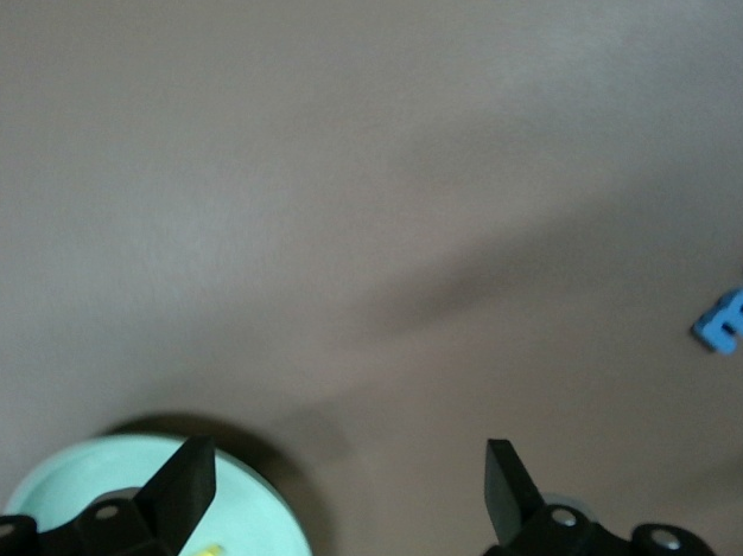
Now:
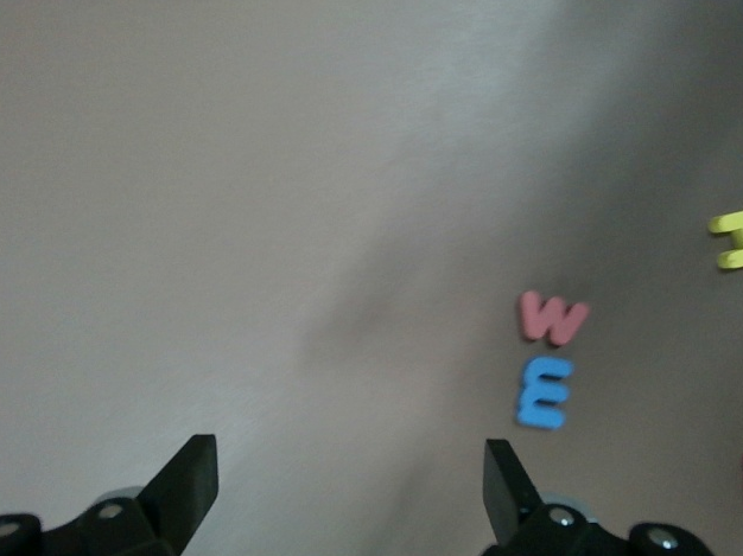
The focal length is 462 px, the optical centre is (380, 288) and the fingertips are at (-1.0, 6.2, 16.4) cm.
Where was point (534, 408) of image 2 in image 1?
[721, 328]
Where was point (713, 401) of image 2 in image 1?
out of view
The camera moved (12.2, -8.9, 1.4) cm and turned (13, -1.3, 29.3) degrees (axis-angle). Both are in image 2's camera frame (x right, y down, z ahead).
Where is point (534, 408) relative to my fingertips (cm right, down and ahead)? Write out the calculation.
Same point in image 1: (721, 328)
Lens distortion: small
With the camera's turn undone = (721, 328) rotated by (-13, 1.3, -29.3) degrees = (740, 252)
Shift in x = 740 - 534 = 206 px
Pixels from centre = 740 - 380 = 360 px
Depth = (focal length * move right - pixels from centre * move ahead) / shift = (462 * 12.2 - 360 * 1.4) / 206 = (5636.4 - 504) / 206 = 5132.4 / 206 = 24.9 cm
Right of the camera = (x - centre x) * depth / focal length = (534 - 380) * 24.9 / 462 = 8.3 cm
Down from the camera = (y - centre y) * depth / focal length = (408 - 288) * 24.9 / 462 = 6.5 cm
Offset = (right, down, depth) - fingertips = (8.3, 6.5, 24.9) - (-1.0, 6.2, 16.4) = (9.3, 0.3, 8.5) cm
Would the fingertips close on that exact spot? no
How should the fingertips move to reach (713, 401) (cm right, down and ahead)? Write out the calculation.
Same point in image 1: out of view, so can't triangulate
Depth by eye ≈ 25.2 cm
Right of the camera ≈ 18.5 cm
Down from the camera ≈ 6.2 cm
Offset = (right, down, depth) - fingertips = (18.5, 6.2, 25.2) - (-1.0, 6.2, 16.4) = (19.5, 0.0, 8.8) cm
Would the fingertips close on that exact spot? no
